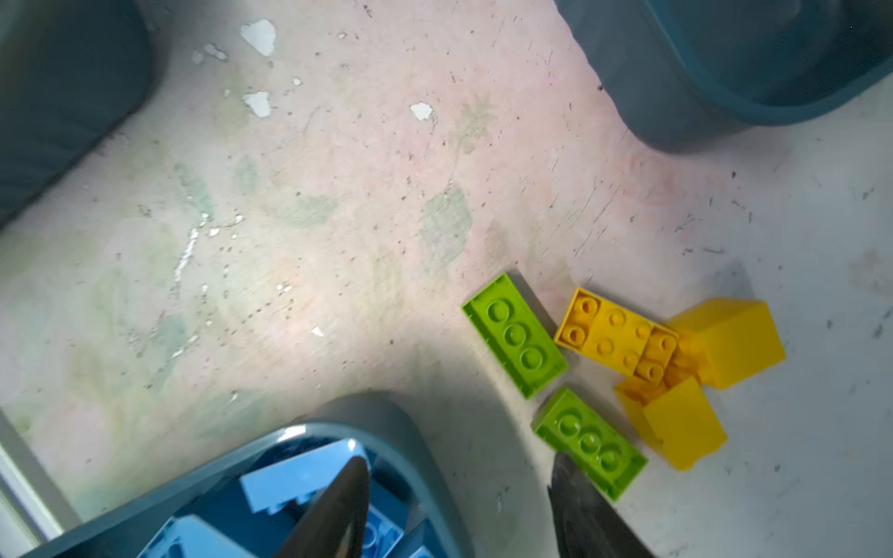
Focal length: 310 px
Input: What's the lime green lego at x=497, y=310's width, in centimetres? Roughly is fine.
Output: 3 centimetres
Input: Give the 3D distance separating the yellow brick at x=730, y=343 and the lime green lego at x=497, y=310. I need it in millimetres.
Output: 121 millimetres
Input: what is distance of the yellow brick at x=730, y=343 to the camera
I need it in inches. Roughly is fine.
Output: 6 inches
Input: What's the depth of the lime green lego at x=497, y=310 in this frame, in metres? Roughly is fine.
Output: 0.18 metres
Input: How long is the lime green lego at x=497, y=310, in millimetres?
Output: 63 millimetres
